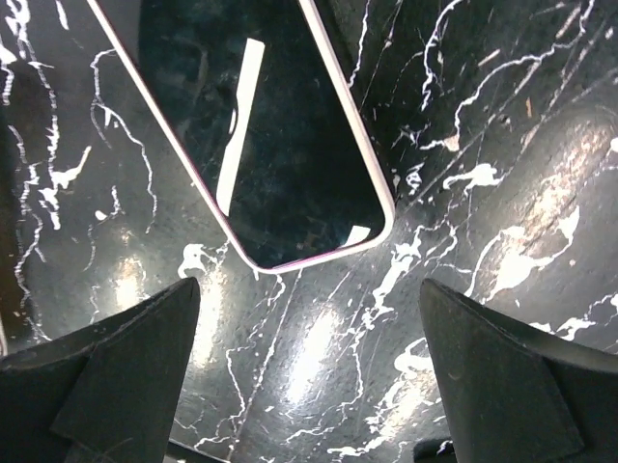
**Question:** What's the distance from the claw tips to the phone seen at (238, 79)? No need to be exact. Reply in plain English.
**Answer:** It measures 82mm.

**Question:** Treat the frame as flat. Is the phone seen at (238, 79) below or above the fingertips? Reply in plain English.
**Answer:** In the frame, the phone seen at (238, 79) is above the fingertips.

